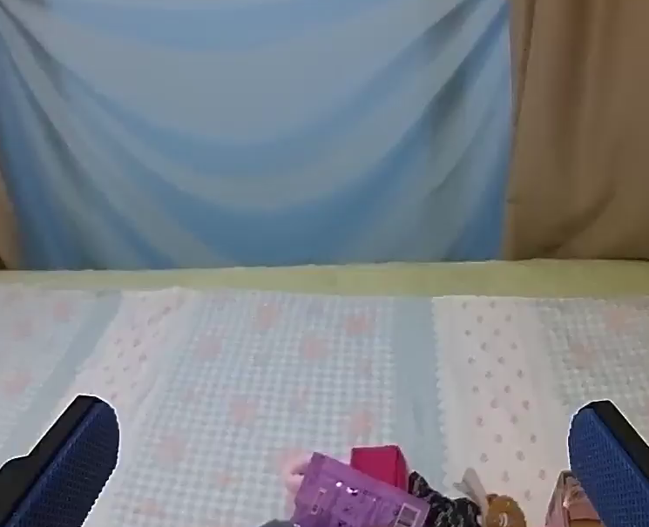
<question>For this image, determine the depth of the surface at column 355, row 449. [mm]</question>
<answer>637 mm</answer>
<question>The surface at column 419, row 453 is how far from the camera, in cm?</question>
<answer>65.8 cm</answer>
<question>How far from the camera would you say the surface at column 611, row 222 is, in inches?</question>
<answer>36.6 in</answer>
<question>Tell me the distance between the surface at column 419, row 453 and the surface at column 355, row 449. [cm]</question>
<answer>8.8 cm</answer>
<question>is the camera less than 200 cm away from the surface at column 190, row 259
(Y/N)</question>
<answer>Y</answer>
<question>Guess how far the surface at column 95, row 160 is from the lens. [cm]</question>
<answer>119.8 cm</answer>
